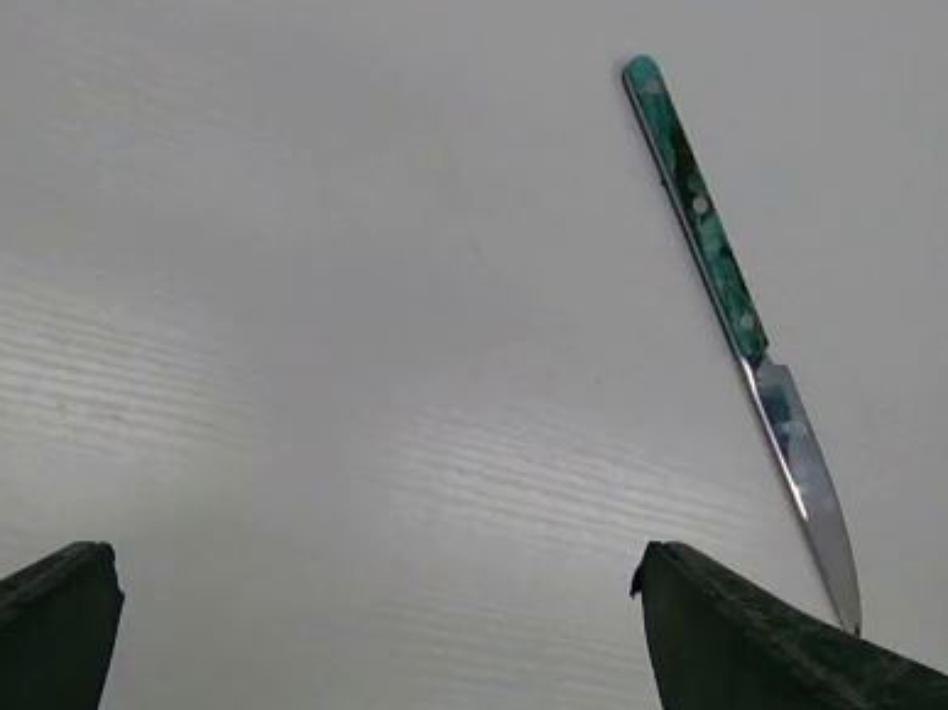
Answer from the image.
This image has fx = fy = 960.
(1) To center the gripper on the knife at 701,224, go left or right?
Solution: Right, as far as I can tell.
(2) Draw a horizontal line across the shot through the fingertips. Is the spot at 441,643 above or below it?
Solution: In the shot, the spot at 441,643 is below the fingertips.
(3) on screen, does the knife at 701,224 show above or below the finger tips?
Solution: The knife at 701,224 appears above the finger tips in the image.
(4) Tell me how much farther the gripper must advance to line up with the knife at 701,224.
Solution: Roughly 19.9 centimeters.
